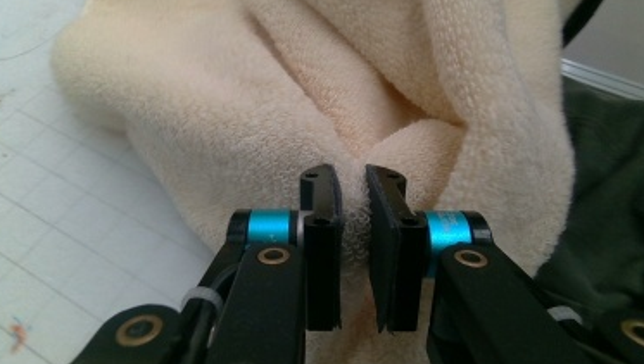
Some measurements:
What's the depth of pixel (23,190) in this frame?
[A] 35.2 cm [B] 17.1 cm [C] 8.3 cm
[B]
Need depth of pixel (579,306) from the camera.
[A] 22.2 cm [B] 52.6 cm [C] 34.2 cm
[A]
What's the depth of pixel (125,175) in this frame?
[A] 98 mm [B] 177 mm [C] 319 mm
[B]
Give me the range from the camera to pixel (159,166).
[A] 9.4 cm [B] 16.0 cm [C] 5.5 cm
[B]
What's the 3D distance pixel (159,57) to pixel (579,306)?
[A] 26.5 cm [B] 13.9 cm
[A]
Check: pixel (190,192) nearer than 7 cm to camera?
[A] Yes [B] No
[B]
